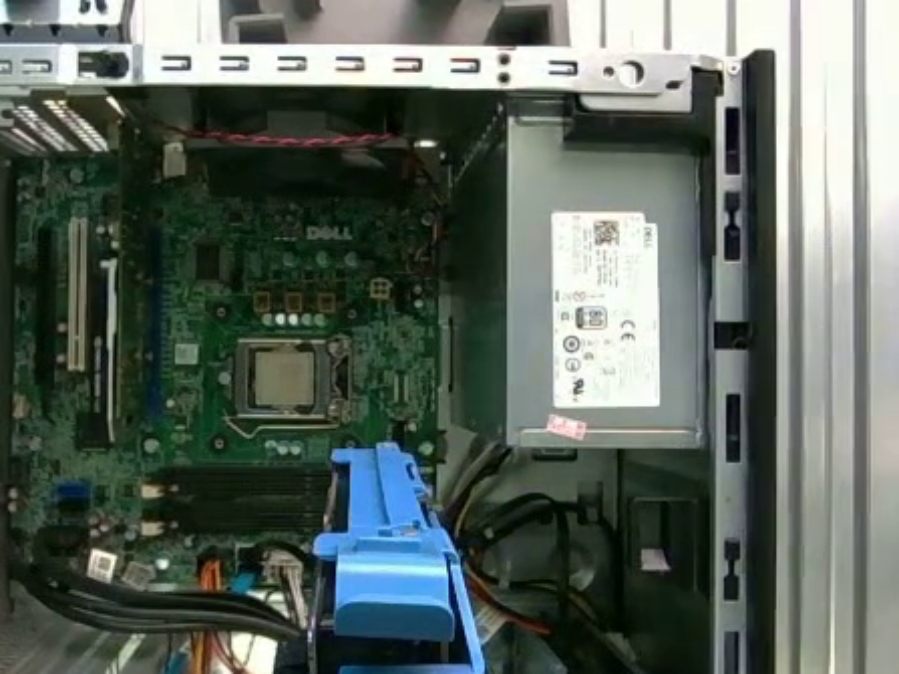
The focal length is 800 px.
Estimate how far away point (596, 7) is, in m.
0.480
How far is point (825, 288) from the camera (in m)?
0.477
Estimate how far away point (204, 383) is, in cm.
45.4
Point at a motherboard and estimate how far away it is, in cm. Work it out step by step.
Location: (218, 332)
Endpoints: (15, 363), (437, 371)
Size in the image = √((437 - 15)² + (371 - 363)²) = 422 px
True size ≈ 24.1 cm
Distance from the camera = focal length · true size / size in the image = 800 · 24.1 / 422 = 45.7 cm
